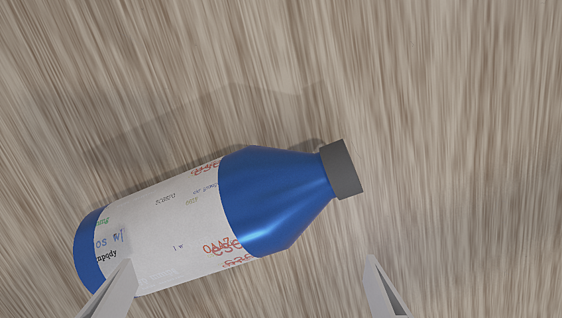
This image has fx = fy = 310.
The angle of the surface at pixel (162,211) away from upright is 41°.
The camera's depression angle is 66°.
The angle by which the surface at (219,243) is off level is 0°.
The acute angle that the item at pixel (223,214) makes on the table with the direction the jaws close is 24°.
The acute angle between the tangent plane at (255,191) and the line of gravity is 48°.
